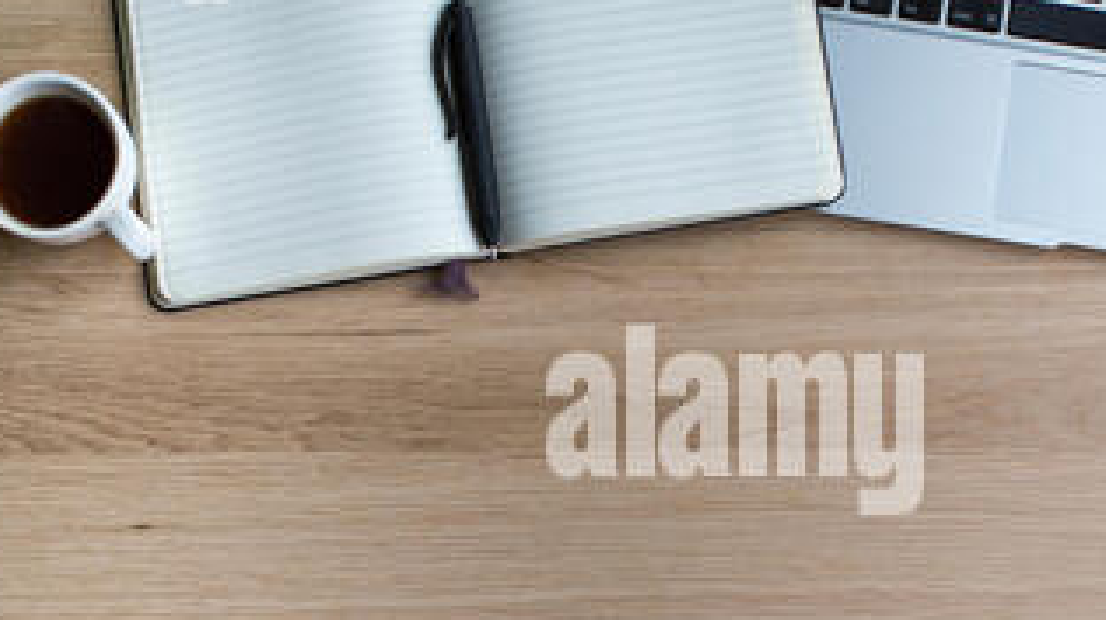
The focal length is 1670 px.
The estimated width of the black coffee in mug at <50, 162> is 0.050 m.
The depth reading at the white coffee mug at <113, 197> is 0.617 m.
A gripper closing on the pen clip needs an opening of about 0.005 m.
